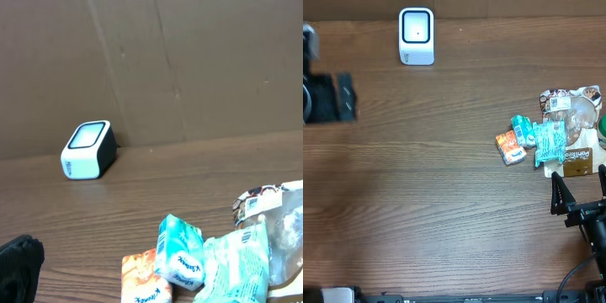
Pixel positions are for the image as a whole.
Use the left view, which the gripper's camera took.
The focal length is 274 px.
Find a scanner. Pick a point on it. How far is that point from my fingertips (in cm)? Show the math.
Where the fingertips would meet: pixel (181, 250), depth ≈ 9.5 cm
Scanner: pixel (90, 150), depth ≈ 56.3 cm
Forward = object depth − fingertip depth = 56.3 − 9.5 = 46.8 cm
Right of the fingertips ≈ -18.9 cm
Down from the fingertips ≈ -3.3 cm
Straight-line distance = √(forward² + right² + down²) = √(46.8² + (-18.9)² + (-3.3)²) = 50.6 cm
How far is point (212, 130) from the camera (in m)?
0.642
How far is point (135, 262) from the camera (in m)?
0.308
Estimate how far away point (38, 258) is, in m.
0.090
